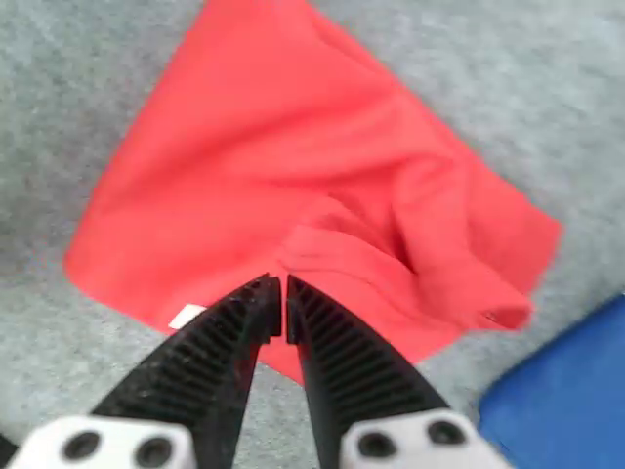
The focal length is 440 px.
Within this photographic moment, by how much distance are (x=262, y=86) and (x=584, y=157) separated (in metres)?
0.143

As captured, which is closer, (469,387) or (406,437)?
(406,437)

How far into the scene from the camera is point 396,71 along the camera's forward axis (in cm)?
18.1

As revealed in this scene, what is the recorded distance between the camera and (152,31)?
175 mm

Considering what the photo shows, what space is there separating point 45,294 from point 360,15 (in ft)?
0.643

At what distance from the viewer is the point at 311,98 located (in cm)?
17.3

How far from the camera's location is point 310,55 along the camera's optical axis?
6.63 inches

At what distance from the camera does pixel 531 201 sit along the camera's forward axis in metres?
0.203

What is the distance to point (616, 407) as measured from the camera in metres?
0.220

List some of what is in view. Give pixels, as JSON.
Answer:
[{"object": "small white tag", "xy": [186, 316]}]

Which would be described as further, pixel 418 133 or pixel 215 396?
pixel 418 133

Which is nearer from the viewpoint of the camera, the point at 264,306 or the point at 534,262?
the point at 264,306

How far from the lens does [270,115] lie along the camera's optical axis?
6.89 inches

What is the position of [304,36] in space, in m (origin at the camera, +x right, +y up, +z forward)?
(-0.001, 0.073, 0.167)

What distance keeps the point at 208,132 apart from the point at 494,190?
0.405ft

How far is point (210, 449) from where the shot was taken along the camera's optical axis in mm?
79

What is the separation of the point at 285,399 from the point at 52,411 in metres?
0.131

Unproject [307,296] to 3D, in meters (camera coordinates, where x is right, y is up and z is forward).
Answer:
(0.000, -0.019, 0.124)
